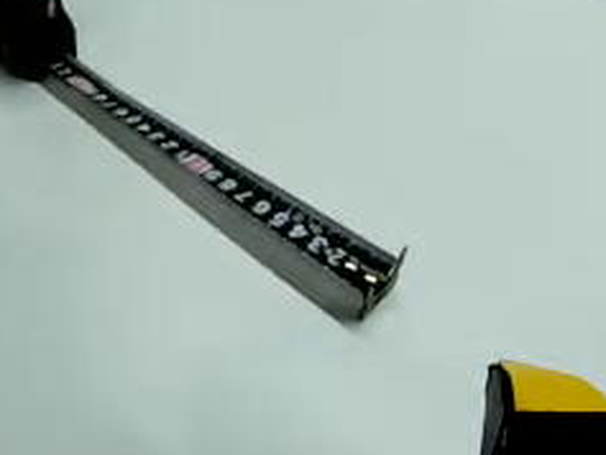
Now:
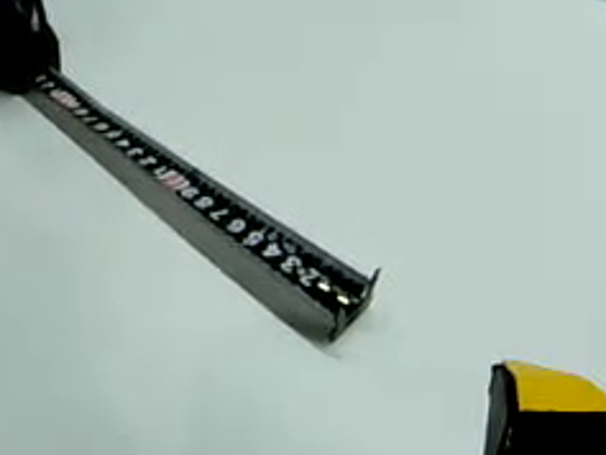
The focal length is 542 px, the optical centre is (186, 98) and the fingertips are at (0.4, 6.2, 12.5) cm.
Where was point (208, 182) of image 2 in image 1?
[231, 165]
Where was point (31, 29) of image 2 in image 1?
[47, 15]
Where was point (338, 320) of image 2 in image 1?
[367, 299]
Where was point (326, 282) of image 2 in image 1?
[353, 261]
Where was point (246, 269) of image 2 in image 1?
[273, 251]
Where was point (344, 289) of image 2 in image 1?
[372, 267]
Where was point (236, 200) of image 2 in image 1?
[260, 182]
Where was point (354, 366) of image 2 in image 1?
[378, 348]
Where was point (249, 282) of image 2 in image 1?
[276, 263]
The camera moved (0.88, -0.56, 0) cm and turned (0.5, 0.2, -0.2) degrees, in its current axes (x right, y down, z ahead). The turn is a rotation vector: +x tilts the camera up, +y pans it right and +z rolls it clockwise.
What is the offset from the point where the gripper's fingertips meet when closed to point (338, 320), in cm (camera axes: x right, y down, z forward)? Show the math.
Same point in image 1: (367, 299)
Lens distortion: too large to triangulate
Estimated depth ~ 17.3 cm
Right of the camera ~ 5.3 cm
Down from the camera ~ 7.8 cm
Offset = (right, down, depth) - fingertips = (5.3, 7.8, 17.3) - (0.4, 6.2, 12.5) = (4.9, 1.6, 4.8) cm
If I closed now, would that point be between the fingertips? no
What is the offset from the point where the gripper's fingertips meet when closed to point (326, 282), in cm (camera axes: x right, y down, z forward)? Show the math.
Same point in image 1: (353, 261)
Lens distortion: too large to triangulate
Estimated depth ~ 18.8 cm
Right of the camera ~ 5.1 cm
Down from the camera ~ 6.8 cm
Offset = (right, down, depth) - fingertips = (5.1, 6.8, 18.8) - (0.4, 6.2, 12.5) = (4.7, 0.6, 6.3) cm
If I closed now, would that point be between the fingertips? no
